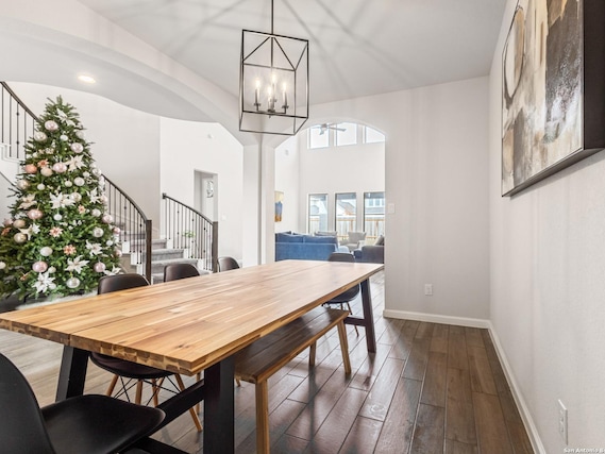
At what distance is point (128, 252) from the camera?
5.38m

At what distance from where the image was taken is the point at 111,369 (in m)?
1.49

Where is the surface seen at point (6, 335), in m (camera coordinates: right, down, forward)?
(-2.79, 1.03, 3.20)

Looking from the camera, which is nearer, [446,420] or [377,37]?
[446,420]

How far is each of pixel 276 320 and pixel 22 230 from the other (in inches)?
163

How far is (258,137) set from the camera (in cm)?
468

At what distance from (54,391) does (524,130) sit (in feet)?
10.3

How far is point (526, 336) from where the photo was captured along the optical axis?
1.75 metres

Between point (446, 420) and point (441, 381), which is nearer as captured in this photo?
point (446, 420)

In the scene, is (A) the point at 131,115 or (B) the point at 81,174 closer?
(B) the point at 81,174

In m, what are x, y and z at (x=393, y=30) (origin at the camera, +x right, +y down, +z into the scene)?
(0.74, -1.58, 2.60)

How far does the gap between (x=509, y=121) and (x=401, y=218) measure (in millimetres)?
1812

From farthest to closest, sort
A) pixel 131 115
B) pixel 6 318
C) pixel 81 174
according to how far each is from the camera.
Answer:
pixel 131 115 > pixel 81 174 > pixel 6 318

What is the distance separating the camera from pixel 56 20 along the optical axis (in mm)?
2332

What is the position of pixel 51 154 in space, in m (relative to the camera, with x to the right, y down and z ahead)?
(-3.03, -0.88, 4.08)

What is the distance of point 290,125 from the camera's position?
4.54m

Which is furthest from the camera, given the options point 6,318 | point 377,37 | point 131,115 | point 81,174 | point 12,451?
point 131,115

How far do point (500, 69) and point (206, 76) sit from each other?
112 inches

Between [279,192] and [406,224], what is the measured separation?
676cm

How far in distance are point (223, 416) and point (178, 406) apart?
33cm

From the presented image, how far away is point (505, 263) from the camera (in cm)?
244

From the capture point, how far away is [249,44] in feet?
9.57

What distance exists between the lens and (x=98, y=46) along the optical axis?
8.54 ft
